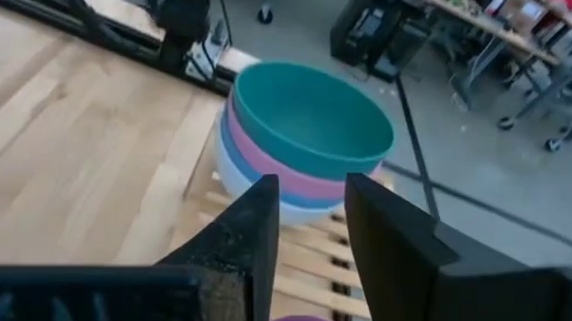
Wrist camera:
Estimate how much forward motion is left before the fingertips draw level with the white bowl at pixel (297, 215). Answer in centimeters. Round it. About 17 cm.
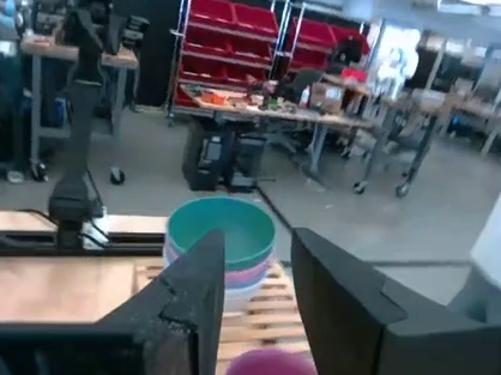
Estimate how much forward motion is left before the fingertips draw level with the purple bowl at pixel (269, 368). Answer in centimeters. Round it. About 22 cm.
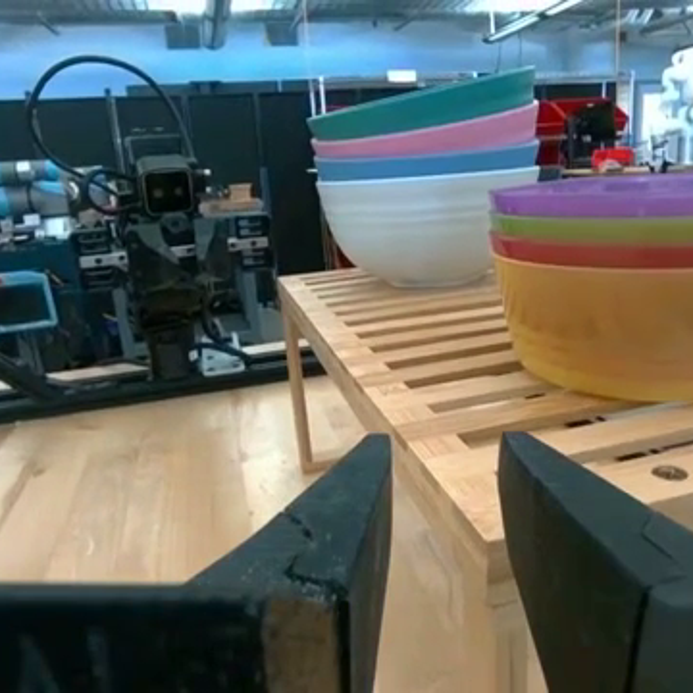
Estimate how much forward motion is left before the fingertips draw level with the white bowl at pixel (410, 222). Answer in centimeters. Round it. About 25 cm.
